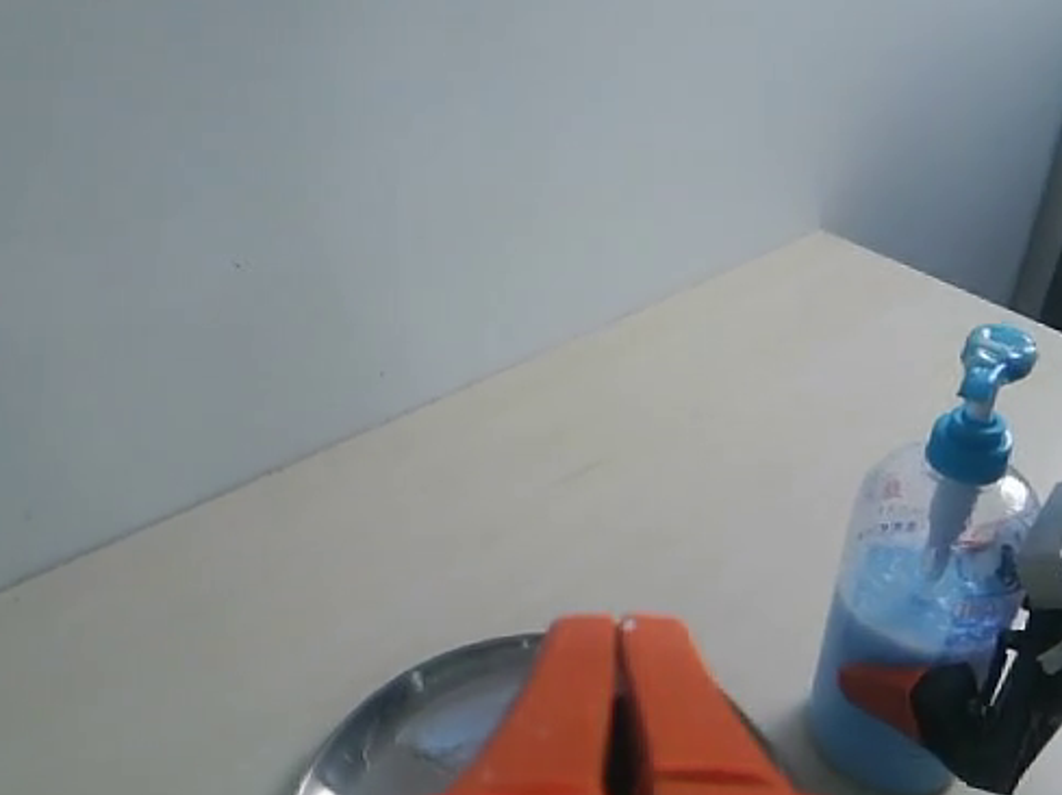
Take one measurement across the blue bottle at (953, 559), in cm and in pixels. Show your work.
Real span ~ 8.2 cm
Endpoints: (847, 534), (1014, 574)
Span in pixels = sqrt((1014 - 847)**2 + (574 - 534)**2) = 172 px
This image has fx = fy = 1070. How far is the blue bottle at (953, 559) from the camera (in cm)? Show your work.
Distance from the camera = focal length * real span / span in pixels = 1070 * 8.2 / 172 = 51.0 cm
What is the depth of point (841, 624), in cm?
53.9
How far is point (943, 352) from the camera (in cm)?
93.4
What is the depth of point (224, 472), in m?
0.74
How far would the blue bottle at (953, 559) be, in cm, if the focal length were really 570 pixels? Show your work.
Distance from the camera = focal length * real span / span in pixels = 570 * 8.2 / 172 = 27.2 cm
